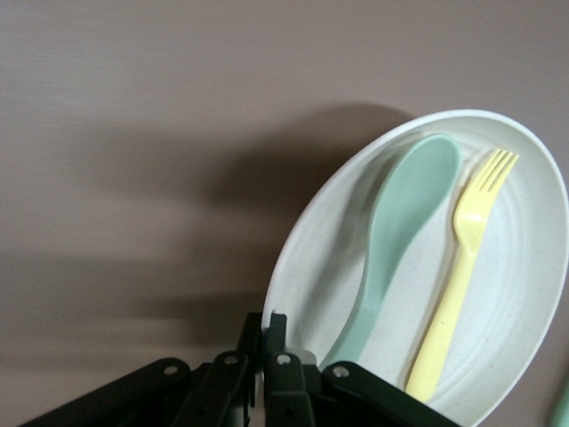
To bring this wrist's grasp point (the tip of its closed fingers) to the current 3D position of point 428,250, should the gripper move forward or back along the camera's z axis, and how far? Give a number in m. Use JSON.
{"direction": "forward", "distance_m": 0.038}

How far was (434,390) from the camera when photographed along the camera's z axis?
0.722ft

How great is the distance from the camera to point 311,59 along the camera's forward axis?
0.166m

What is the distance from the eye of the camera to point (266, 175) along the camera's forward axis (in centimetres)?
17.3

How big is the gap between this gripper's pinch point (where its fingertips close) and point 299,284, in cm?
3.4

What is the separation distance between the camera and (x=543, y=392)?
305 mm

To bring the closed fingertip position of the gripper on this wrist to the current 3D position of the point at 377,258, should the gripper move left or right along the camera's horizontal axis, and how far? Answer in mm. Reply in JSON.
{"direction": "right", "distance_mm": 56}

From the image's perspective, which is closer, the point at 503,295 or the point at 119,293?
the point at 119,293

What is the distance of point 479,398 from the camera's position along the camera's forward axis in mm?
219

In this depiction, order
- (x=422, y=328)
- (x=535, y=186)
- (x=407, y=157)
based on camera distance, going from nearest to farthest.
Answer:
(x=407, y=157), (x=535, y=186), (x=422, y=328)

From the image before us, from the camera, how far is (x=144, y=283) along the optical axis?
167 mm

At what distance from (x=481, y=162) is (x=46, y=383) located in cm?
24.9

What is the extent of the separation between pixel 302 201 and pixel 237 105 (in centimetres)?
5.8

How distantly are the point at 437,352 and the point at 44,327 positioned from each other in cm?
21.6

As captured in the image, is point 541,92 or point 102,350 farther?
point 541,92

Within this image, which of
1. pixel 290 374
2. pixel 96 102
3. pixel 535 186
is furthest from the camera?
pixel 535 186

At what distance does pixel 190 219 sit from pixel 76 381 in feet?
0.323

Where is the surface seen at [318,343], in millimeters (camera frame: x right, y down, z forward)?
(16, 66, 179)

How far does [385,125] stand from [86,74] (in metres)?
0.144

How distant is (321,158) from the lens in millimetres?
181

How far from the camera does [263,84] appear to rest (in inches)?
6.38

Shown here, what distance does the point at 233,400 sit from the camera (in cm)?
9.6

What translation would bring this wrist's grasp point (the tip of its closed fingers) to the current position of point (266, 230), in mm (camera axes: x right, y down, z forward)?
(-1, -55, 17)

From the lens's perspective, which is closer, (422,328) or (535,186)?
(535,186)

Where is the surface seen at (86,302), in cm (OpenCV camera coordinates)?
(-9.4, 4.0, 16.1)

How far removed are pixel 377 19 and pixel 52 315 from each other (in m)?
0.212

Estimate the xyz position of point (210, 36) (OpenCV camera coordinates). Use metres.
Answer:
(-0.034, -0.079, 0.150)
